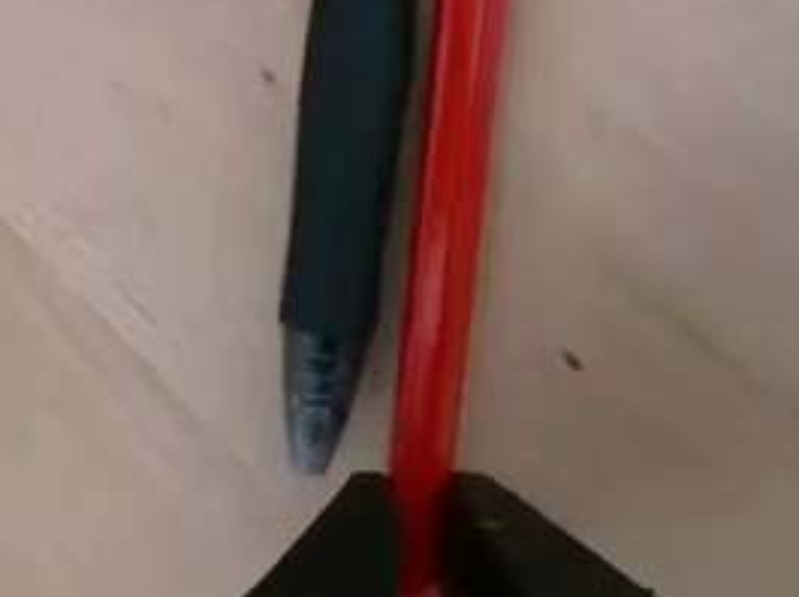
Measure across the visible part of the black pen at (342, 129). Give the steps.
Actual size ≈ 1.0 cm
Edge pixels: (295, 123), (403, 137)
Apparent size = √((403 − 295)² + (137 − 123)²) = 109 px
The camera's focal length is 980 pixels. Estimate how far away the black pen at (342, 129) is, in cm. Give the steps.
Depth = focal length × actual size ÷ apparent size = 980 × 1.0 ÷ 109 = 9.0 cm
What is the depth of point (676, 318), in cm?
8.5
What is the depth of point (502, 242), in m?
0.089
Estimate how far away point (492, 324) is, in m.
0.090
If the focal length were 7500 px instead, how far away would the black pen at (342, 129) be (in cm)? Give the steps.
Depth = focal length × actual size ÷ apparent size = 7500 × 1.0 ÷ 109 = 68.8 cm
